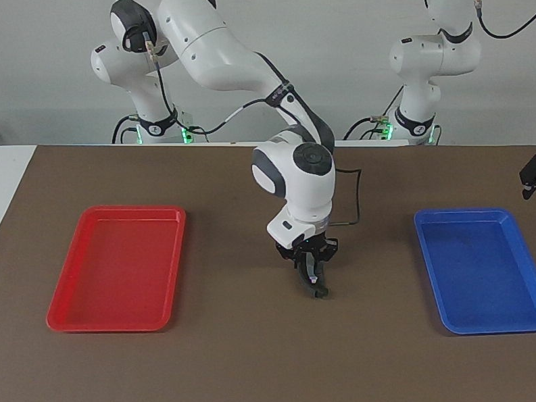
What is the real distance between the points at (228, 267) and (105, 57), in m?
0.619
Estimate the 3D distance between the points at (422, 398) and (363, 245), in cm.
37.5
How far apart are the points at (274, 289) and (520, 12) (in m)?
1.480
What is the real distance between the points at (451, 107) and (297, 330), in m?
1.494
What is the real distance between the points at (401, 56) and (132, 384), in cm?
103.6
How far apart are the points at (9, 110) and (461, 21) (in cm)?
185.5
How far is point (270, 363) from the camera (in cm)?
87.0
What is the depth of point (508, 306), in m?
0.953
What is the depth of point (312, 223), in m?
0.794
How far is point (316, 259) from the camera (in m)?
0.945
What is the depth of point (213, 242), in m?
1.043
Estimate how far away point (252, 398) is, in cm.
83.0
